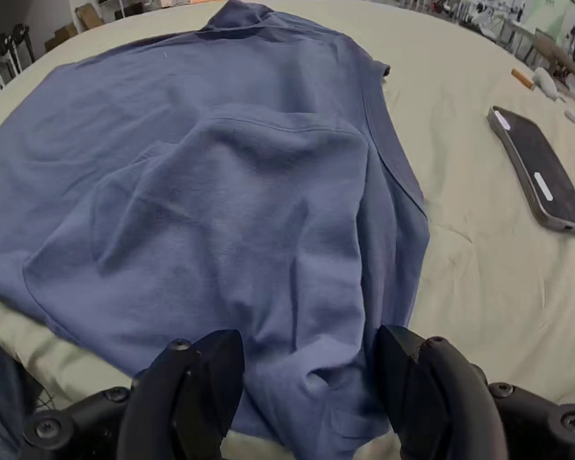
(1) Camera distance of the spot at (427, 17) (mm)?
Solution: 639 millimeters
(2) Find out if the spot at (270, 185) is farther than 100 millimeters from the camera
Solution: yes
(3) How far is the spot at (135, 160) to the spot at (270, 185) (mm)?
Solution: 116 millimeters
(4) What is the distance between the camera and the spot at (446, 95) (mm)?
Solution: 229 millimeters
